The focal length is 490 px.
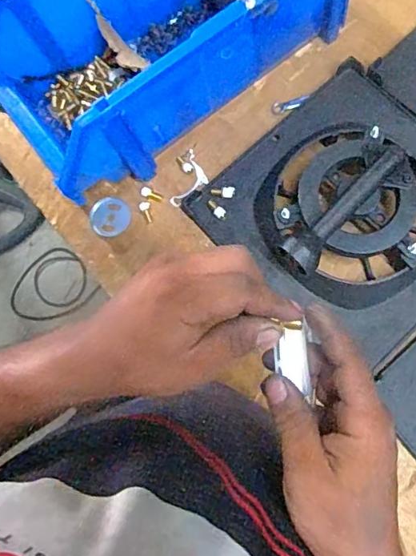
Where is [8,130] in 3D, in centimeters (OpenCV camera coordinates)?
(-26.6, -20.5, 68.1)

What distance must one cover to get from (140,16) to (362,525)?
2.086 feet

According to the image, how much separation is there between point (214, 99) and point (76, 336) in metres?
0.411

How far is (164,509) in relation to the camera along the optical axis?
0.903 ft

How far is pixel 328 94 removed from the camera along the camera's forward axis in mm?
603

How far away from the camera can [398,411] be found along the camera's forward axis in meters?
0.537

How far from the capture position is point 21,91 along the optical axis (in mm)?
626

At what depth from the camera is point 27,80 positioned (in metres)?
0.622

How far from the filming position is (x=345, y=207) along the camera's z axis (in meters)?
0.495

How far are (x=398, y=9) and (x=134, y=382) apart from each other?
2.108ft

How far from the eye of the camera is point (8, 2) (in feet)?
1.714

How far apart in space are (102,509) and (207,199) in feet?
1.321

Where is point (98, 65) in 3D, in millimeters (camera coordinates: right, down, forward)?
(-143, -289, 646)

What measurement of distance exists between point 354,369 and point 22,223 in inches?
56.21

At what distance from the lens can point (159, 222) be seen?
631 millimetres

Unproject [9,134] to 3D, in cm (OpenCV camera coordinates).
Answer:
(-26.5, -20.1, 68.1)

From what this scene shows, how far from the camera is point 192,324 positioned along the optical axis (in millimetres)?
276
